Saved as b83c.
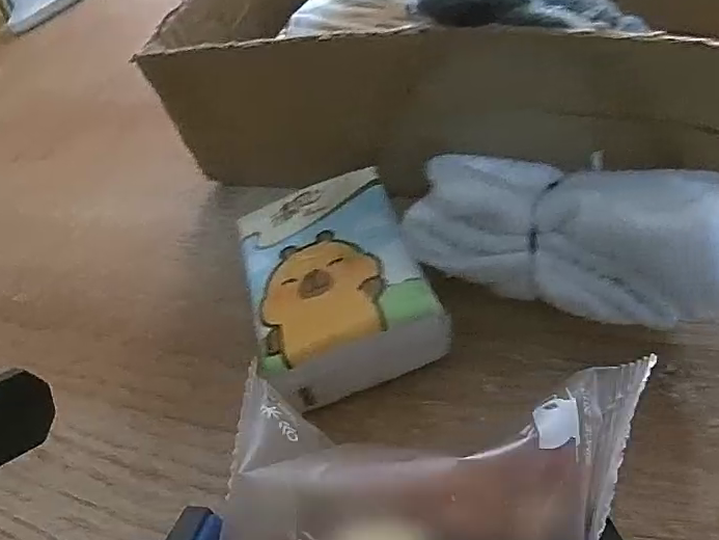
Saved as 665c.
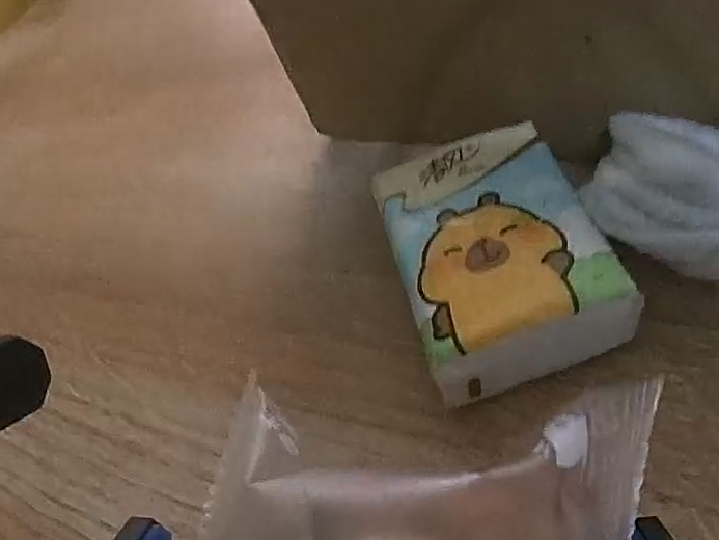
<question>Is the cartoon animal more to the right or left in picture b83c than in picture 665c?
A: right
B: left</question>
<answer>B</answer>
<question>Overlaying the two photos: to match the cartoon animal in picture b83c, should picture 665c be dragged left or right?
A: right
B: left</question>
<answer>B</answer>
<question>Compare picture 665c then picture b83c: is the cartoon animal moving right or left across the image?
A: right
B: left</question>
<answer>B</answer>
